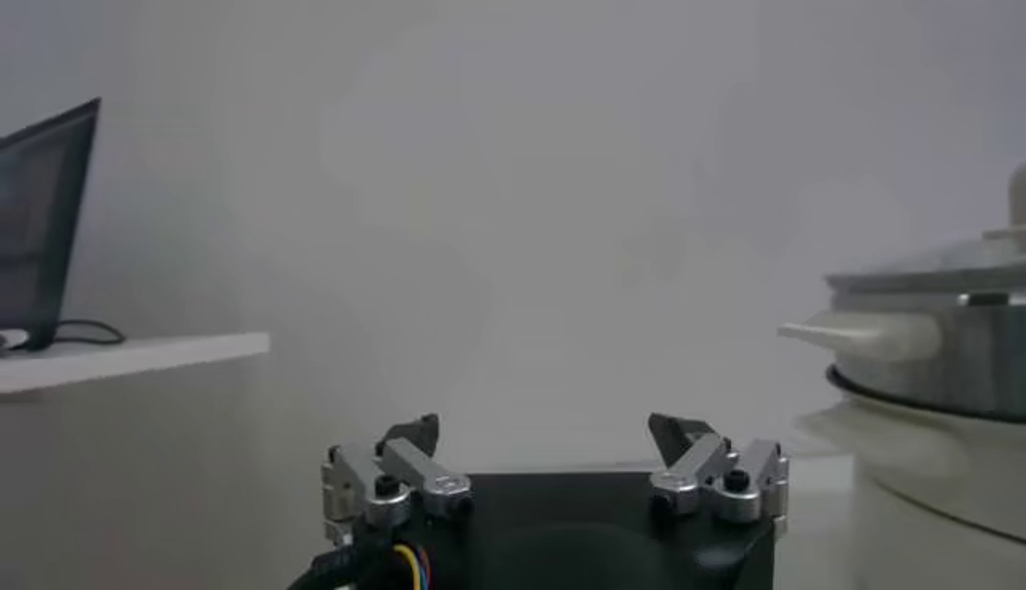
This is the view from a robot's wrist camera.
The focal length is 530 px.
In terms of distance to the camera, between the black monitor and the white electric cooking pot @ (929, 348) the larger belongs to the black monitor.
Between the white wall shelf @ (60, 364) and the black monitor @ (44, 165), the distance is forty-three centimetres.
